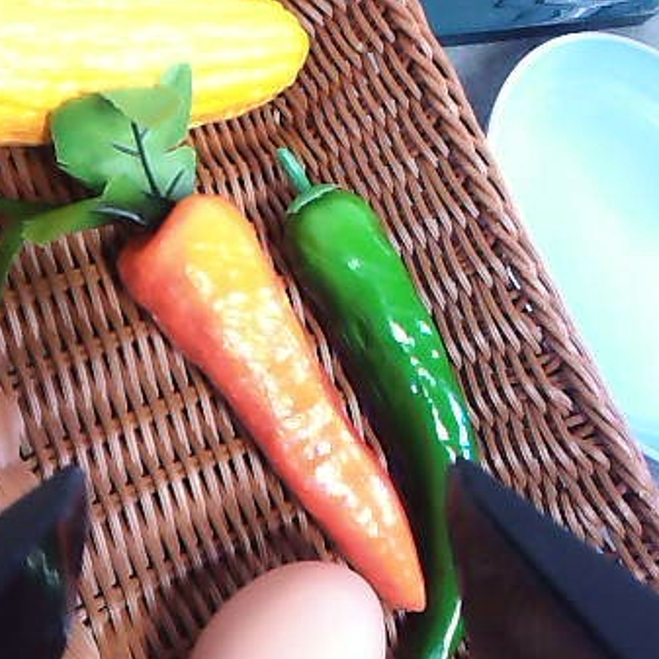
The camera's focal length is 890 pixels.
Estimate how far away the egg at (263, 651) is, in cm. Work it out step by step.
Real size ≈ 5.2 cm
Endpoints: (192, 651), (384, 651)
Size in the image = 384 − 192 = 192 px
Distance from the camera = focal length × real size / size in the image = 890 × 5.2 / 192 = 24.1 cm
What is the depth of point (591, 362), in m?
0.286
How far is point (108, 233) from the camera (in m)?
0.278
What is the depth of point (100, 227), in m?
0.276
